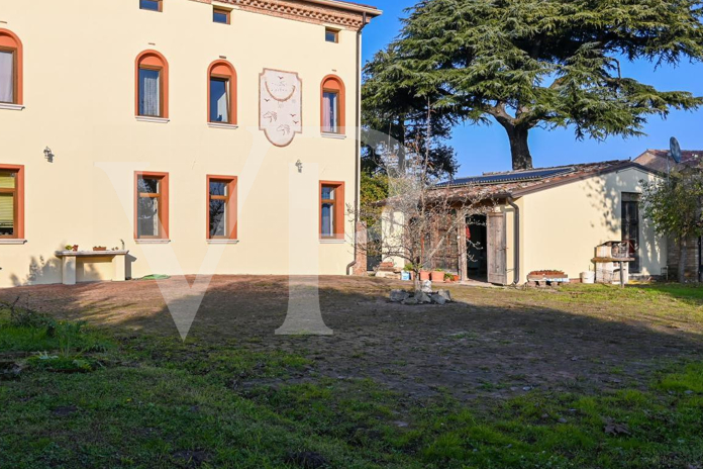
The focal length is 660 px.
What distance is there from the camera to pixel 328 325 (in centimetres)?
946

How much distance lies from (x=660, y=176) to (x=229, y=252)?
12.6m

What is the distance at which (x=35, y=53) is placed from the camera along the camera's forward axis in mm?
15274

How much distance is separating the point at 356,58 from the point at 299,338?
14777 mm

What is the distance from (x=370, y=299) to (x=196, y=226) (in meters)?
6.63

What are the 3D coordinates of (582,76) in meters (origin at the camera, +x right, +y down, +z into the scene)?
(8.31, -5.80, 25.72)

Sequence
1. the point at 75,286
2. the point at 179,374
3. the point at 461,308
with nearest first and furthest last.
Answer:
the point at 179,374
the point at 461,308
the point at 75,286

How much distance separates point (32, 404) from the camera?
14.5ft

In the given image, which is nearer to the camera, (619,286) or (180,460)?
(180,460)

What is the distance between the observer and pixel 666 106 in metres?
26.3

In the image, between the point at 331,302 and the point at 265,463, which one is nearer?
the point at 265,463

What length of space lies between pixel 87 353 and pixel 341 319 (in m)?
4.53

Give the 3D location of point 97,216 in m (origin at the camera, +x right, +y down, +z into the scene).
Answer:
(-6.47, -0.45, 16.15)

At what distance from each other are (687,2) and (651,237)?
34.9 ft

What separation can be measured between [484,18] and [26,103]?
17.8 m

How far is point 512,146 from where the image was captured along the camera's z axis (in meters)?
28.1

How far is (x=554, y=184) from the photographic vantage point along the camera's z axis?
18425 mm

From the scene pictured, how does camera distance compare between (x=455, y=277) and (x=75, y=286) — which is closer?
(x=75, y=286)

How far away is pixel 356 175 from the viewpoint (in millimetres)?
20962

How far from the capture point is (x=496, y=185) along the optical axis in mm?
19444

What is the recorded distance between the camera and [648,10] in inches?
984

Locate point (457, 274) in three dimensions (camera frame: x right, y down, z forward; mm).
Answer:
(2853, 1107, 18994)

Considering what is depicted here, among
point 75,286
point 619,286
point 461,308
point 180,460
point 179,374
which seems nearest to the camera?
point 180,460
